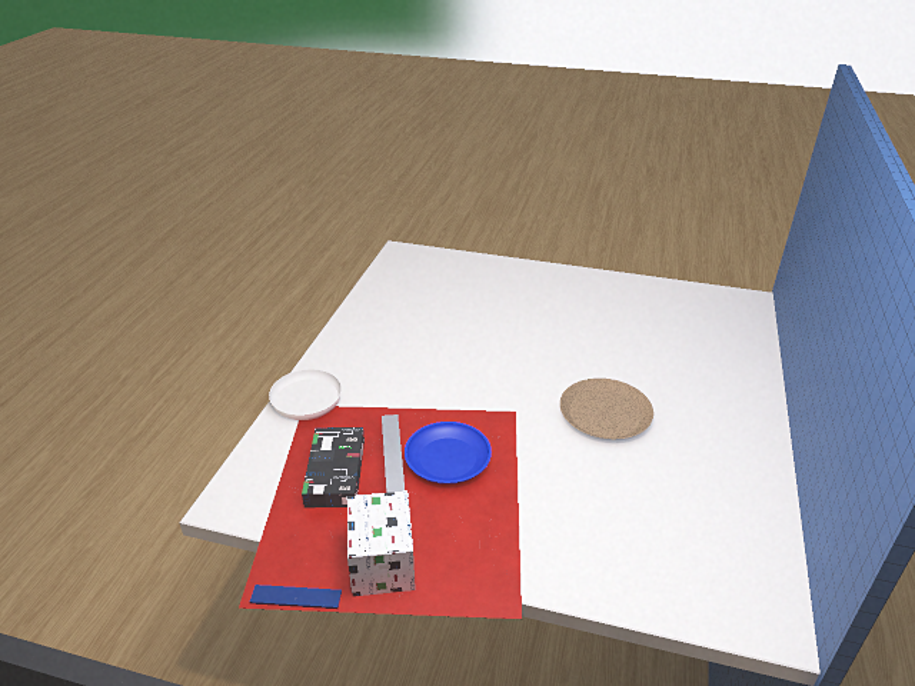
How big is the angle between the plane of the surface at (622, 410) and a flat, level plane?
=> approximately 0°
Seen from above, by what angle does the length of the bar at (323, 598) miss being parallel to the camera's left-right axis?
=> approximately 4°
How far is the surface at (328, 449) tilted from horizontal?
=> approximately 0°
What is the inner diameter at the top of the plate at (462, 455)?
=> approximately 12 centimetres
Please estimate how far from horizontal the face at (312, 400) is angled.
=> approximately 0°
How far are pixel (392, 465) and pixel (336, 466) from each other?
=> approximately 8 centimetres
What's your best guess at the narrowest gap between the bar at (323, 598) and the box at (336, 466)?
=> approximately 13 centimetres
